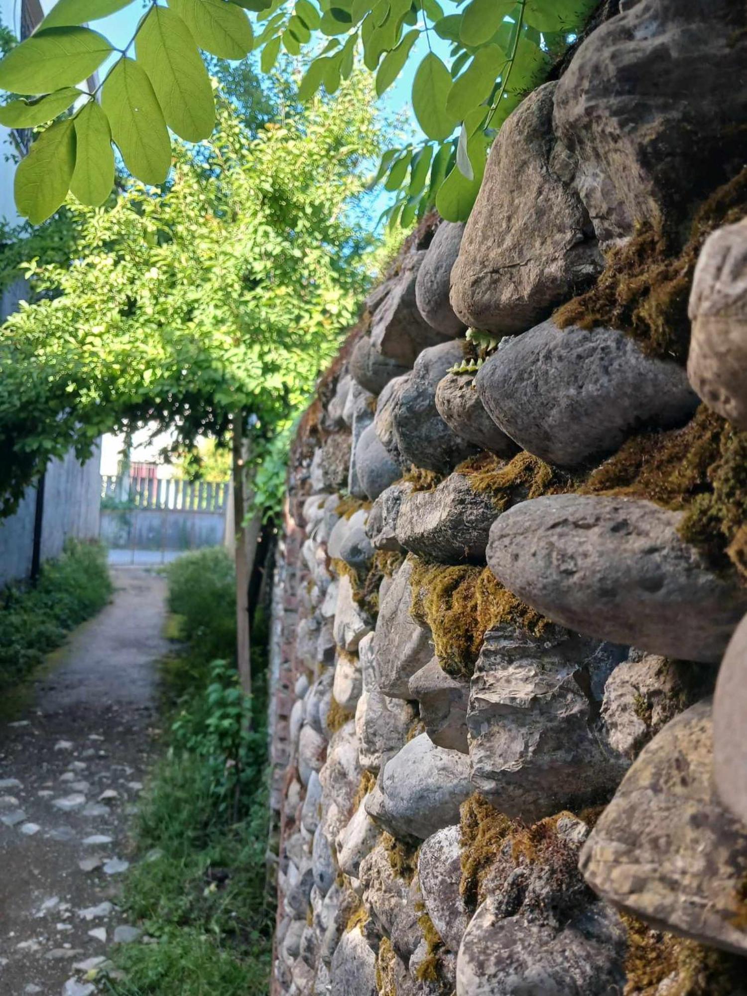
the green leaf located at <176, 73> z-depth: 0.339 meters
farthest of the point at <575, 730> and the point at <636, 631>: the point at <575, 730>
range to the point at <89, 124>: 0.353 meters
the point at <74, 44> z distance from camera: 0.333 meters
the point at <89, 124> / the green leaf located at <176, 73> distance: 0.034 meters
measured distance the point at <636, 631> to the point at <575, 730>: 0.059 meters
